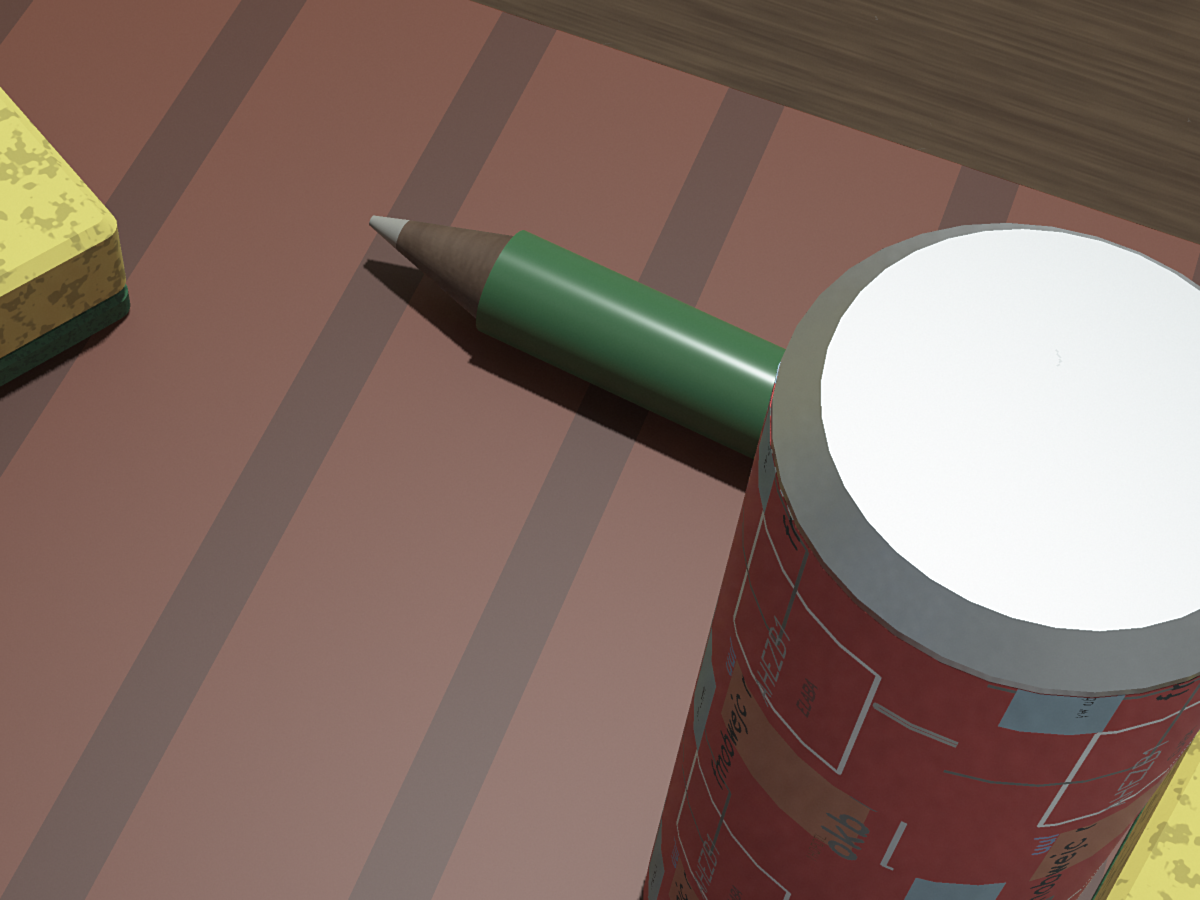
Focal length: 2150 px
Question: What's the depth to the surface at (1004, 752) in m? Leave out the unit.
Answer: 0.201

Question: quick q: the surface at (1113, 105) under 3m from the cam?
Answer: Yes.

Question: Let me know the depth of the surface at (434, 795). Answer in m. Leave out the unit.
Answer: 0.320

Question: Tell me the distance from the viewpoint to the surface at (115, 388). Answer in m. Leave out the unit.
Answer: 0.355

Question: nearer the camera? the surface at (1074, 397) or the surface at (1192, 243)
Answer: surface at (1074, 397)

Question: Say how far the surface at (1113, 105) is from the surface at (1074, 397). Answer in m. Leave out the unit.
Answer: 1.105

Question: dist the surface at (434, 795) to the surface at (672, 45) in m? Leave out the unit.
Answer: 0.983

